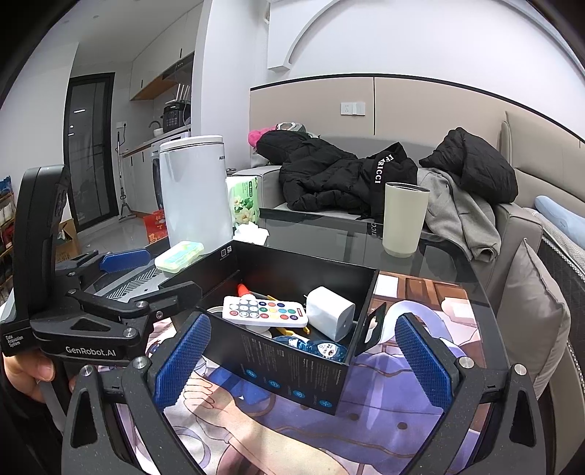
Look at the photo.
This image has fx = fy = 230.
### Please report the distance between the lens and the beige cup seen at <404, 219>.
About 14.2 inches

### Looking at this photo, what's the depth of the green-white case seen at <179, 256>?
About 12.2 inches

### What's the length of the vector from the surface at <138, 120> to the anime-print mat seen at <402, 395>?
About 139.6 inches

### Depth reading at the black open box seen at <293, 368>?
About 5.2 inches

